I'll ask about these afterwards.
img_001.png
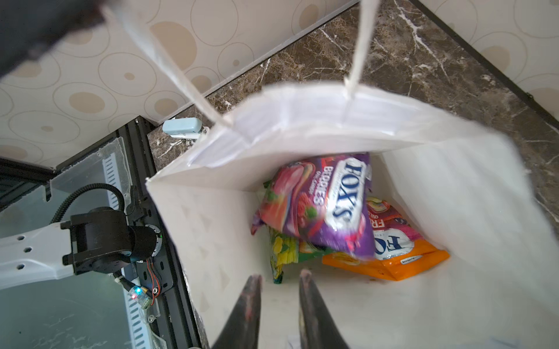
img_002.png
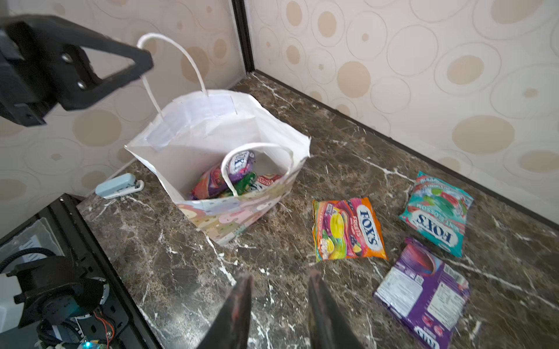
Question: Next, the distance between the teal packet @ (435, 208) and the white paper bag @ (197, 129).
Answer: Best guess: 51.8 centimetres.

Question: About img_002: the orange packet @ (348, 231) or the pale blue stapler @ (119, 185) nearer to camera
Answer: Going with the orange packet.

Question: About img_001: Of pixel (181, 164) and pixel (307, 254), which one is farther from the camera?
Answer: Pixel (307, 254) lies farther out.

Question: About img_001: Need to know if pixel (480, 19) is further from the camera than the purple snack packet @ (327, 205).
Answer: Yes.

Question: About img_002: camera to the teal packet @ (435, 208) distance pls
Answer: 43.5 centimetres.

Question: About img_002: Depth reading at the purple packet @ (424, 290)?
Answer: The camera is 36.7 centimetres from the purple packet @ (424, 290).

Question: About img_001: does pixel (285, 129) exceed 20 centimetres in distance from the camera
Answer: No.

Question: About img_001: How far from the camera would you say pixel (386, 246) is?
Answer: Looks like 22.6 centimetres.

